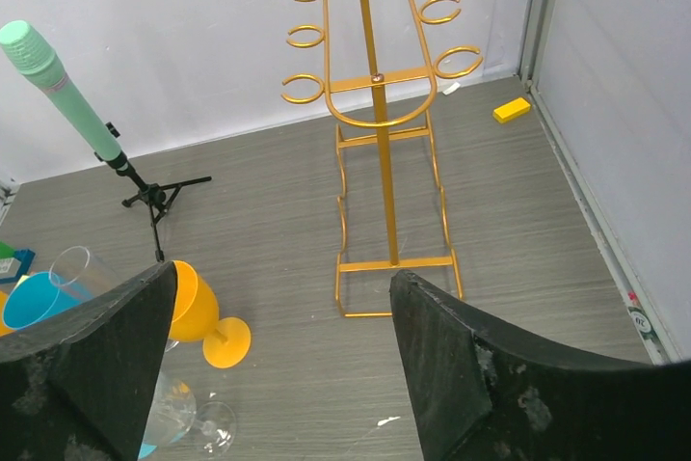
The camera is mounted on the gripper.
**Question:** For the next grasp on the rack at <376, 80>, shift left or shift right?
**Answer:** right

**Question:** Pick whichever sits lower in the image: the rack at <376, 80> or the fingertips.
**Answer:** the fingertips

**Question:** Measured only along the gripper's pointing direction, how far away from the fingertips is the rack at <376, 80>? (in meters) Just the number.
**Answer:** 0.204

